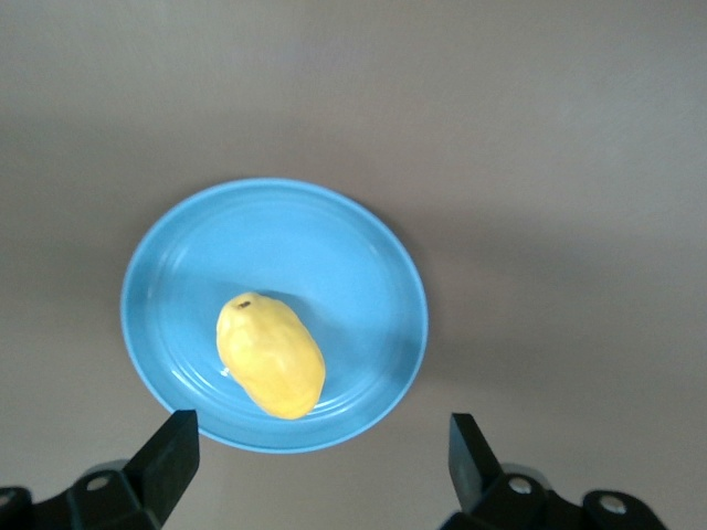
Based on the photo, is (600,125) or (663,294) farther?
(663,294)

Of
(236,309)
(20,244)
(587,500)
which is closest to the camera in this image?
(587,500)

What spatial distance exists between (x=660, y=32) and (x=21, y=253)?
425 millimetres

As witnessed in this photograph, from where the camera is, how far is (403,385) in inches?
11.65

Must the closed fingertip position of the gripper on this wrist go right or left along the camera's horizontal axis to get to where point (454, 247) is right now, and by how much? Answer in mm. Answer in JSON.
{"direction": "right", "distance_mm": 77}

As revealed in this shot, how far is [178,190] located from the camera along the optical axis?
273 mm

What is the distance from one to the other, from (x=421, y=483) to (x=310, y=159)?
270mm

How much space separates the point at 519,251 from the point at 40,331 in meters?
0.342

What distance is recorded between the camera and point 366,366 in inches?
11.95

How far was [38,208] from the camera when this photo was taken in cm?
27.5

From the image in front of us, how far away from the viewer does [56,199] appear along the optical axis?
0.274 metres

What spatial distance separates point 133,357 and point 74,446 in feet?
0.407

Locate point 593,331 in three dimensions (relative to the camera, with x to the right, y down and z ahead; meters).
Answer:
(0.173, 0.047, 0.309)

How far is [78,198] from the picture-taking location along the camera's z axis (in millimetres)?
274

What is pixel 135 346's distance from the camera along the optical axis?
0.928 ft

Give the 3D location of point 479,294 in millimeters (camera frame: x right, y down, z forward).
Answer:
(86, 19, 298)

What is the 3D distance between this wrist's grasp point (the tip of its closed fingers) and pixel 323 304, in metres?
0.133

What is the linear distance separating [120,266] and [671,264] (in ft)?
1.241

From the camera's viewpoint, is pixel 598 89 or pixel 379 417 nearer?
pixel 598 89

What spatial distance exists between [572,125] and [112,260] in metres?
0.312

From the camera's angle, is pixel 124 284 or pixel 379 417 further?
pixel 379 417

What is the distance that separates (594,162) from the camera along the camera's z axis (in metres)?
0.272

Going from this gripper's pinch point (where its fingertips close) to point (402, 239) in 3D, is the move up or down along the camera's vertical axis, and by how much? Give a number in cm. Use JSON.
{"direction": "up", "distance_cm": 7.8}

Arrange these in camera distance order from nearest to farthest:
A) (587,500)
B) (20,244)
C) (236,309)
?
(587,500) < (236,309) < (20,244)

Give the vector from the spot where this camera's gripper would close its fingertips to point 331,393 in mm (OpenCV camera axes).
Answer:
(-7, 32, 147)

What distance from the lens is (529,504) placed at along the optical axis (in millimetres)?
98

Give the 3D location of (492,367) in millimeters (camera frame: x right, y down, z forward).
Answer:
(101, 74, 316)
